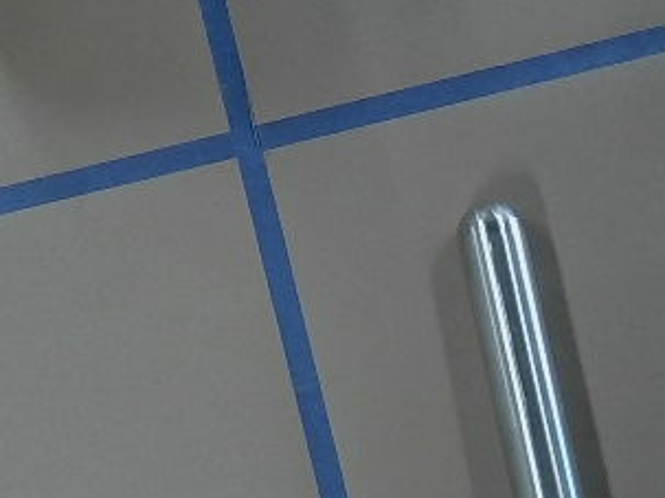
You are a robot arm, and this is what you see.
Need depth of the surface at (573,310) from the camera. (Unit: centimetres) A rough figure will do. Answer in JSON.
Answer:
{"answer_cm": 37}
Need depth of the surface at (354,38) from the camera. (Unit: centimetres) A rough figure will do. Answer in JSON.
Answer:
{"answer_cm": 38}
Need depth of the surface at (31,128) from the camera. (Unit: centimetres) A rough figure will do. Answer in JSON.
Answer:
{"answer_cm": 38}
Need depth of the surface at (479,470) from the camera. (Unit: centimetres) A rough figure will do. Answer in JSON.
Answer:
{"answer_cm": 37}
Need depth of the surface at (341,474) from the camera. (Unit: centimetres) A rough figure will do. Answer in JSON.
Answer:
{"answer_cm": 37}
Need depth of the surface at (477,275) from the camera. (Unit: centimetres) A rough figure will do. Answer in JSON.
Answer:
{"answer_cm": 36}
